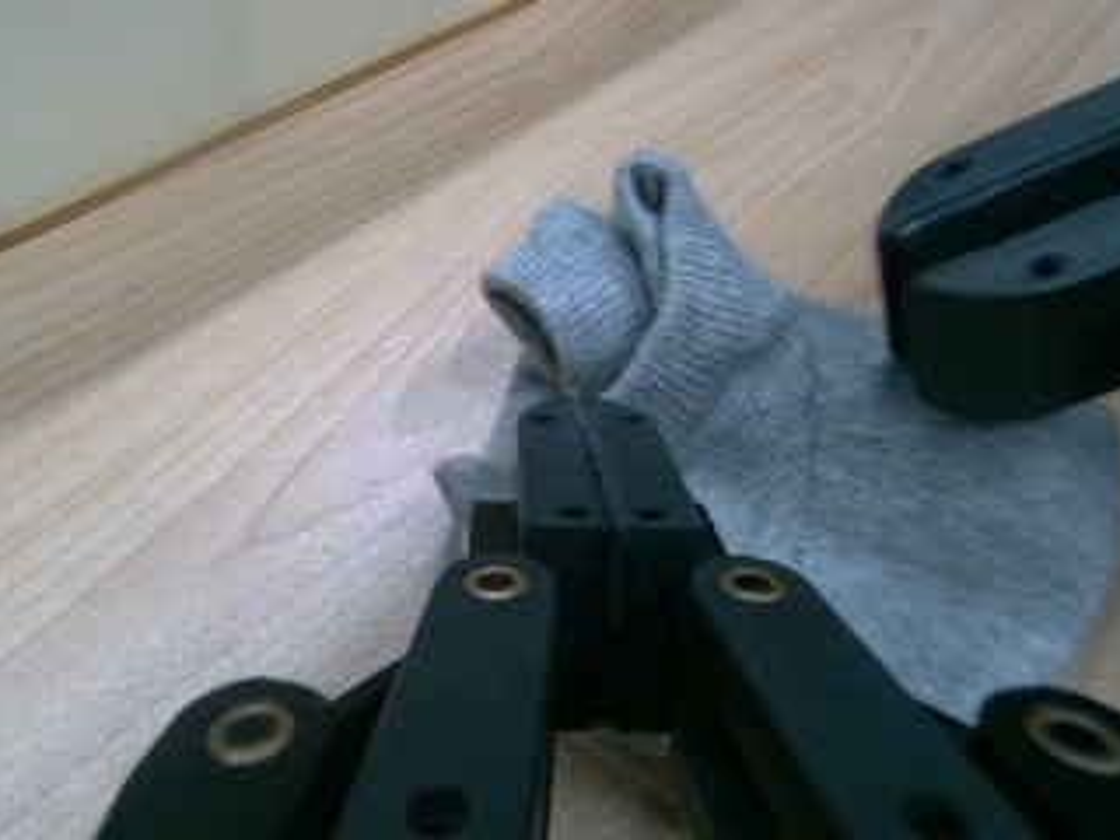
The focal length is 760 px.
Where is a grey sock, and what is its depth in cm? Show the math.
Pixel: (827, 435)
Edges: (506, 328), (1117, 544)
Size in the image = sqrt((1117 - 506)^2 + (544 - 328)^2) = 648 px
Actual size ≈ 8.6 cm
Depth = focal length * actual size / size in the image = 760 * 8.6 / 648 = 10.1 cm
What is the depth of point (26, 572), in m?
0.112
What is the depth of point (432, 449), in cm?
13.1
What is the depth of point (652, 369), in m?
0.104
